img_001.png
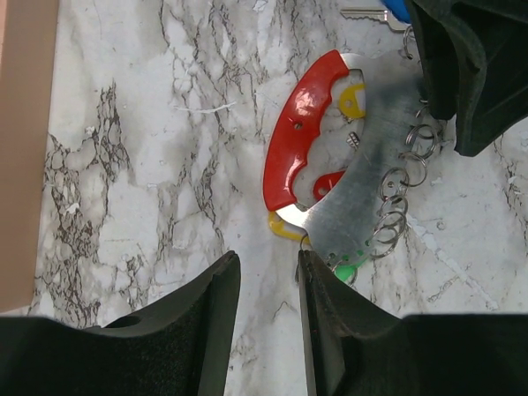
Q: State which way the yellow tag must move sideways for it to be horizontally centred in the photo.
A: left
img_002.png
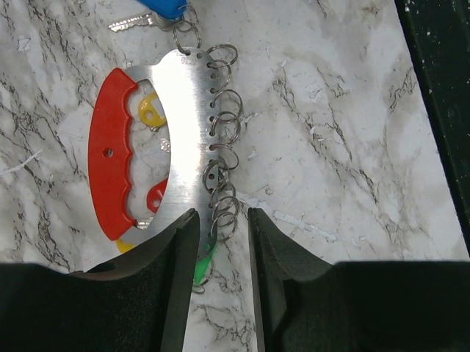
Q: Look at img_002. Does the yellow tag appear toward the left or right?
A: left
